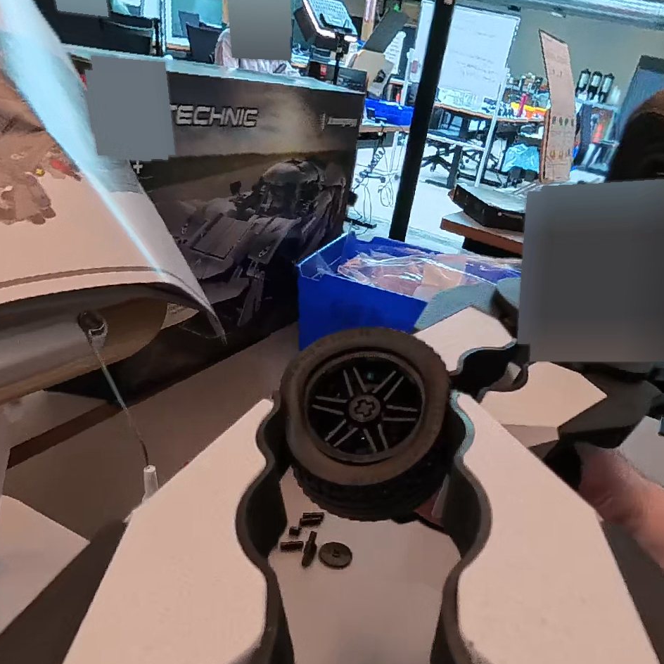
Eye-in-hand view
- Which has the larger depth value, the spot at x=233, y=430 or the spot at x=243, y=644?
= spot at x=233, y=430
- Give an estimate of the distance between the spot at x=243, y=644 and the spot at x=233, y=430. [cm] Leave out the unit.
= 5.4
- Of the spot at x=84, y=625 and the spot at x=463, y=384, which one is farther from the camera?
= spot at x=463, y=384
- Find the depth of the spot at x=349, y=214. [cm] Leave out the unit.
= 417.0
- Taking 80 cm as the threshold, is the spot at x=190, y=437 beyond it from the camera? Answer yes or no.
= No
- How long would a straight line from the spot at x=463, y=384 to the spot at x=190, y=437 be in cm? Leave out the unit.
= 34.2
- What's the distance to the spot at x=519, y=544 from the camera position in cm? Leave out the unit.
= 8.1
